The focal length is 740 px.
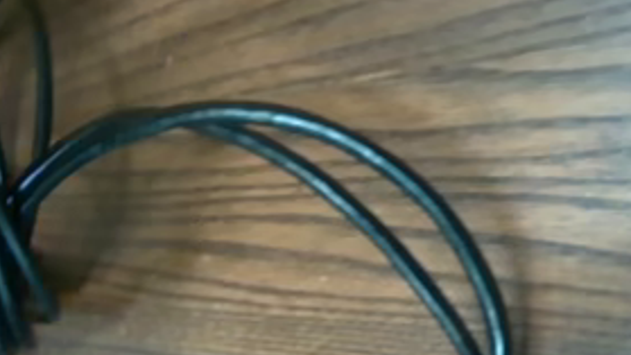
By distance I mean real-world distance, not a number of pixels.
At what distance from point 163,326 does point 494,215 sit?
116mm

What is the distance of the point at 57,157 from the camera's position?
0.217m

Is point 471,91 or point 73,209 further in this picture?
point 73,209

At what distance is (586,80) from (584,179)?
20mm

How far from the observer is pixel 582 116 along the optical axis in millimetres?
143

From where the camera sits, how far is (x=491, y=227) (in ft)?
0.514

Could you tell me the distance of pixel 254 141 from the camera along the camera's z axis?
191 millimetres

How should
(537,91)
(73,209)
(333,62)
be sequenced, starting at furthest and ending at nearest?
1. (73,209)
2. (333,62)
3. (537,91)

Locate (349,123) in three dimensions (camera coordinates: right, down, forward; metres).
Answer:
(0.009, -0.013, 0.177)

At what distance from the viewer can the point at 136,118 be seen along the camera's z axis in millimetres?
213

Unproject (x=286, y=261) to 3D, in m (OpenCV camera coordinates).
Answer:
(-0.007, 0.022, 0.193)

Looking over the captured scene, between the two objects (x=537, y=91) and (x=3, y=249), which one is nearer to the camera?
(x=537, y=91)

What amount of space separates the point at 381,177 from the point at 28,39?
5.66 inches

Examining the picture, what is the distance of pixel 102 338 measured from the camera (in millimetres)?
245

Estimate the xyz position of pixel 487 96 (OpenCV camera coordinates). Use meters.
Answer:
(0.037, -0.017, 0.155)

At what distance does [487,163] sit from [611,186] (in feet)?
0.088

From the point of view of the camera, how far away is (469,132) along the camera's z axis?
0.518 feet

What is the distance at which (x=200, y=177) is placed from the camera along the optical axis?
210 millimetres

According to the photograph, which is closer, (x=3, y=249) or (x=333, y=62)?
(x=333, y=62)

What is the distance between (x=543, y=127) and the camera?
14.8cm

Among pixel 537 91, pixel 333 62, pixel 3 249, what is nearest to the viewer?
pixel 537 91

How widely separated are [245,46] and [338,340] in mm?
80
